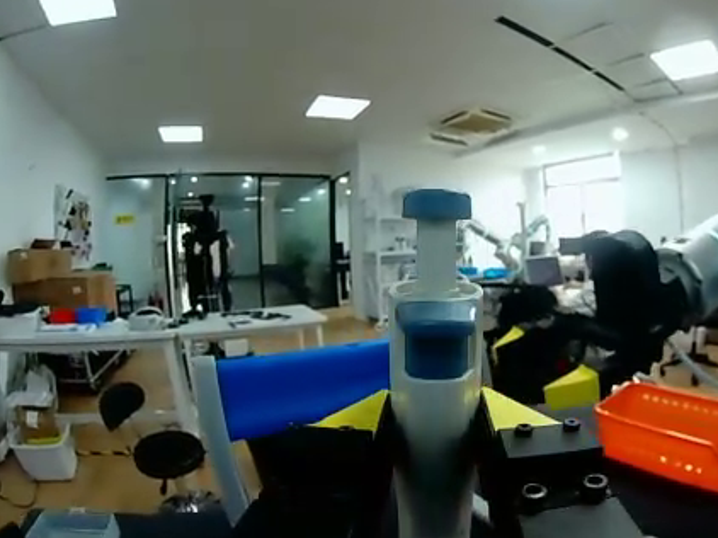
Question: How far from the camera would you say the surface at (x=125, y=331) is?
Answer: 1.53 meters.

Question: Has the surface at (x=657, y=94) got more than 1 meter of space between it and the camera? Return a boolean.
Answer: True

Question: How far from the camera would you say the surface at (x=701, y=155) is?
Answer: 2.99 meters.

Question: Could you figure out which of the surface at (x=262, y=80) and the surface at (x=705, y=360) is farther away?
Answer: The surface at (x=262, y=80).

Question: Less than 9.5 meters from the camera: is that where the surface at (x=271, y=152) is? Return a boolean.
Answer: True

